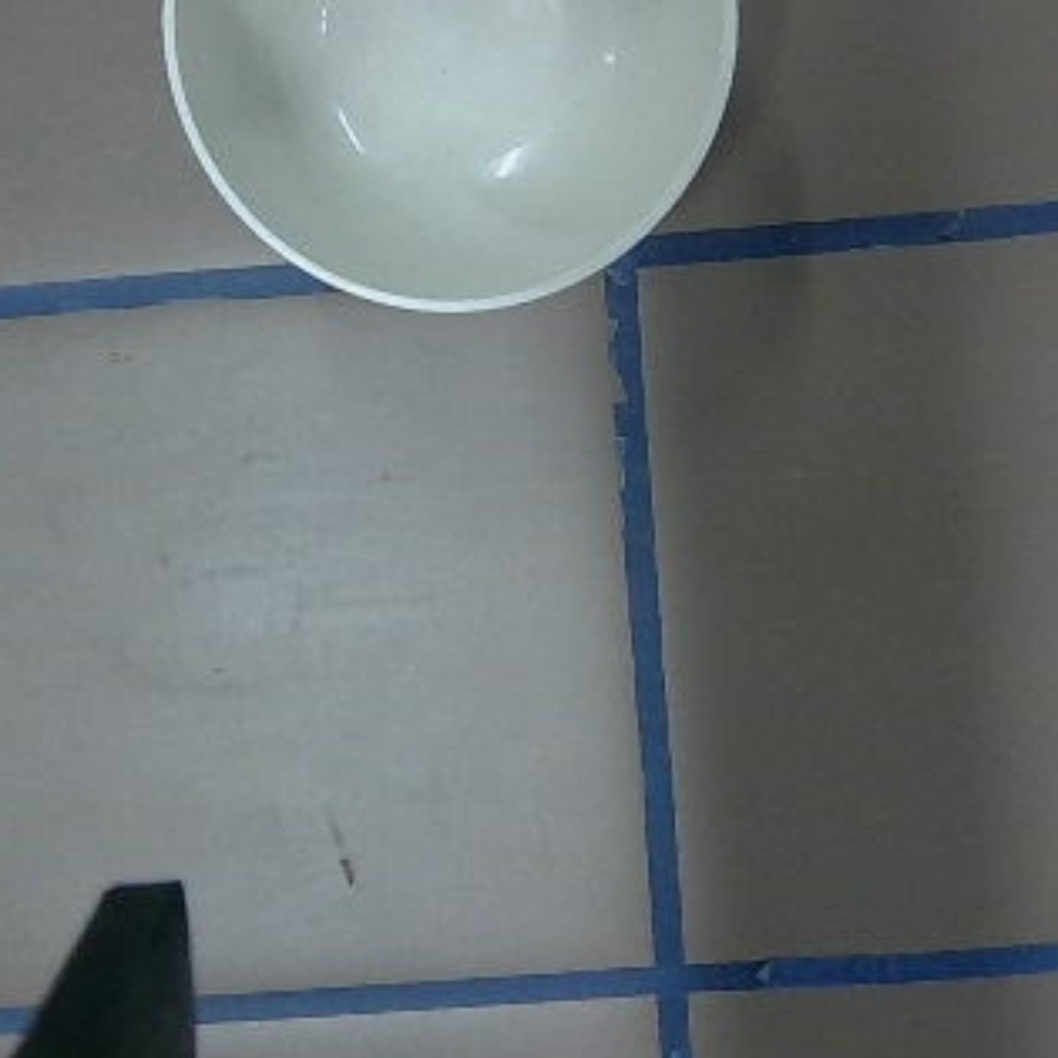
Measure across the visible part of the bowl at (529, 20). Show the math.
Actual size ≈ 15.3 cm
Endpoints: (166, 20), (733, 20)
Size in the image = 733 - 166 = 567 px
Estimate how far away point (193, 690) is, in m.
0.504
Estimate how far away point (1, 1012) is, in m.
0.520
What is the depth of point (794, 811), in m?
0.503
